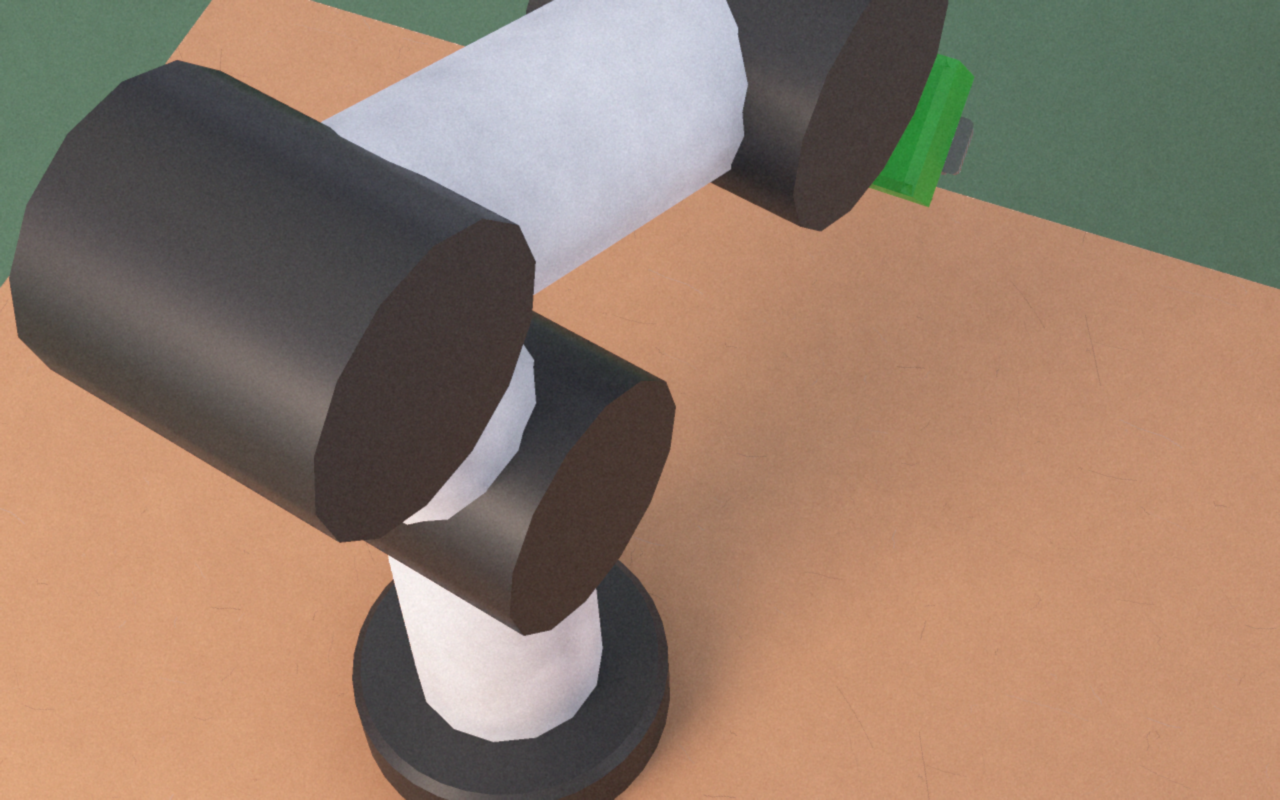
Prompt: Determine whether the surface at (1274, 466) is located at a distance greater than 1900 mm from the camera.
Response: no

Prompt: Between the surface at (753, 570) and the surface at (506, 211), how far is it? Roughly is fine.
Response: 373 mm

Prompt: Taking the surface at (506, 211) as the closer one, how much farther is the surface at (742, 404)? Roughly is fine.
Response: 389 mm

Prompt: Say how much deeper the surface at (1018, 328) sits than the surface at (180, 153). Roughly is fine.
Response: 449 mm

Prompt: Report the depth value at the surface at (945, 289). Roughly is fine.
Response: 1066 mm

